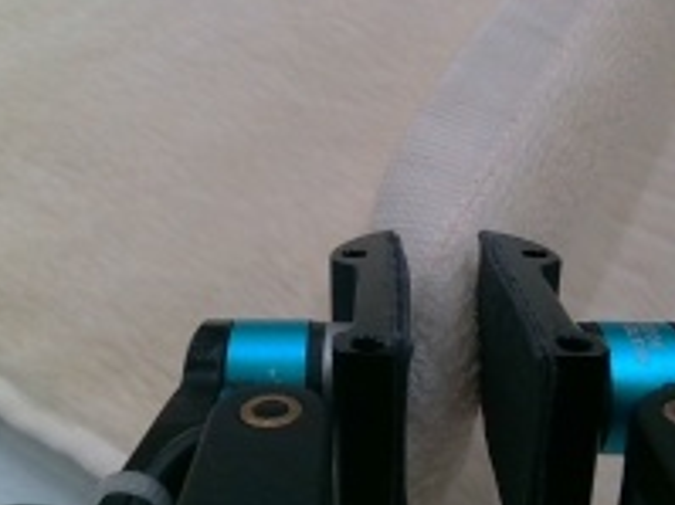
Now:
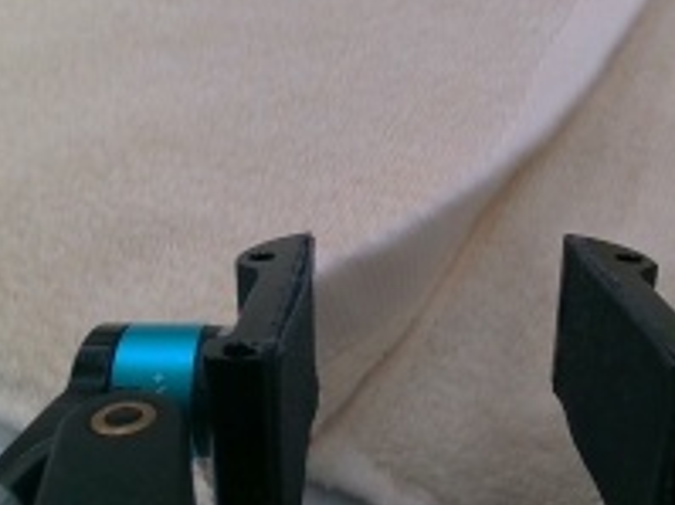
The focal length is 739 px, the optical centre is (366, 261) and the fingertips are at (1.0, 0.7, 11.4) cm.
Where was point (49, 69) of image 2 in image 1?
[227, 161]
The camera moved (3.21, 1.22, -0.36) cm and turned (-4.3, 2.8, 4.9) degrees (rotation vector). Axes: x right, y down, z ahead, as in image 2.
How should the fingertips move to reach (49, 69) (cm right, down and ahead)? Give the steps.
In image 1: (227, 161)
Lens distortion: small
Corrected for the turn = (227, 161) rotated by (4.3, -2.8, -4.9) degrees = (177, 117)
Parallax in x = 177 − 49 = 128 px
Pixels from centre = 177 − 366 = -189 px
Depth = (focal length × move right − pixels from centre × move ahead) ÷ parallax = (739 × 3.21 − (-189) × (-0.36)) ÷ 128 = (2372.19 − 68.04) ÷ 128 = 2304.15 ÷ 128 = 18.0 cm
Right of the camera = (x − centre x) × depth ÷ focal length = (49 − 366) × 18.0 ÷ 739 = -7.7 cm
Down from the camera = (y − centre y) × depth ÷ focal length = (69 − 261) × 18.0 ÷ 739 = -4.7 cm
Offset = (right, down, depth) − fingertips = (-7.7, -4.7, 18.0) − (1.0, 0.7, 11.4) = (-8.7, -5.4, 6.6) cm
Would the fingertips close on that exact spot? no
